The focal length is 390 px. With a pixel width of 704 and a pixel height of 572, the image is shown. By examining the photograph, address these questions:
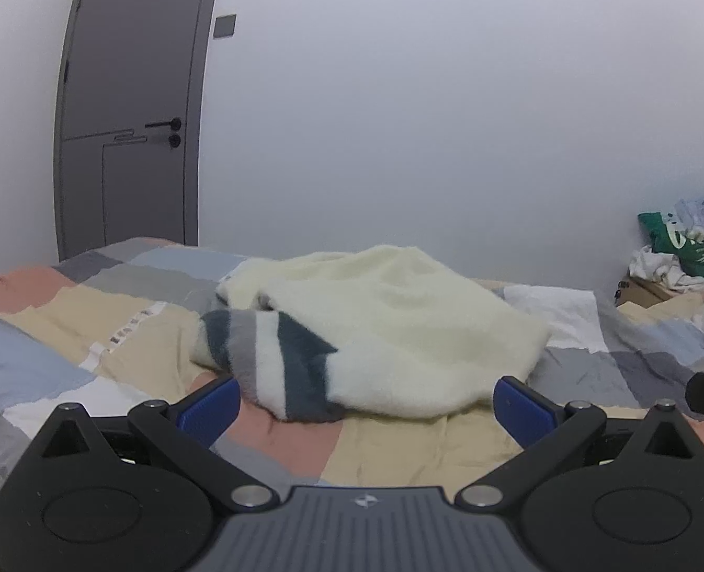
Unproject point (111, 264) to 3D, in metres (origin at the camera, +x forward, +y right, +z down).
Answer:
(0.776, -0.552, -0.050)

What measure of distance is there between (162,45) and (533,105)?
1564mm

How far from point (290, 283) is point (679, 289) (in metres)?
1.174

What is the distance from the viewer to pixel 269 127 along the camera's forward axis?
139.0 cm

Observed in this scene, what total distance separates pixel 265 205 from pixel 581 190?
1.203 m

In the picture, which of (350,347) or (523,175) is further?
(523,175)

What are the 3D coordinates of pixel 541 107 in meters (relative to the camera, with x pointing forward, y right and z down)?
(1.163, 0.660, -0.633)

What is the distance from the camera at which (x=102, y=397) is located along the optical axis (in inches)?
16.76

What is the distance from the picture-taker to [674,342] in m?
0.585

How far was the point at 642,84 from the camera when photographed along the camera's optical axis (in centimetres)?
102.2

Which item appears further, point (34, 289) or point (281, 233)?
point (281, 233)

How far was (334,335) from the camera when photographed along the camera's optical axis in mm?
547

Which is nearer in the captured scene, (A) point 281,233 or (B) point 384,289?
(B) point 384,289

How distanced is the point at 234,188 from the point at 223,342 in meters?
1.150

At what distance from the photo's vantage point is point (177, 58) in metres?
1.368

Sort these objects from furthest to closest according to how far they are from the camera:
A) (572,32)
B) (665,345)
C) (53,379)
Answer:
1. (572,32)
2. (665,345)
3. (53,379)

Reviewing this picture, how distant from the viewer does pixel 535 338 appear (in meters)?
0.520

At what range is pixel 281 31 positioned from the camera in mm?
1258

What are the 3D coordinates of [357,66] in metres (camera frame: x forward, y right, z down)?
(1.254, 0.013, -0.793)

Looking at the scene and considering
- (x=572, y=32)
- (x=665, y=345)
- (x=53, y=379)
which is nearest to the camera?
(x=53, y=379)

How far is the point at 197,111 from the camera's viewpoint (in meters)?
1.428

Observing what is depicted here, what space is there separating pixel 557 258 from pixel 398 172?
67.1cm

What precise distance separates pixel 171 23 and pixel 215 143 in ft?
2.156
